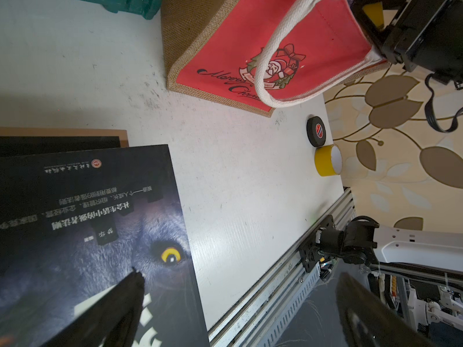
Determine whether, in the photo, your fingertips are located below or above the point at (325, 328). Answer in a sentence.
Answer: In the photo, the fingertips are above the point at (325, 328).
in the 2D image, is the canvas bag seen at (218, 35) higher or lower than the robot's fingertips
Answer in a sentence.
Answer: The canvas bag seen at (218, 35) is higher in the 2D image.
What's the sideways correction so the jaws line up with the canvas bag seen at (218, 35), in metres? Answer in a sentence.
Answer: With respect to the gripper tips, the lateral displacement of the canvas bag seen at (218, 35) is 0.024 m left.
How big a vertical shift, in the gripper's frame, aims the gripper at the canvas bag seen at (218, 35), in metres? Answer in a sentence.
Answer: In the end effector frame, the vertical misalignment between the approach axis and the canvas bag seen at (218, 35) is 0.120 m up.
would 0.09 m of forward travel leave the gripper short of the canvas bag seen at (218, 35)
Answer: yes
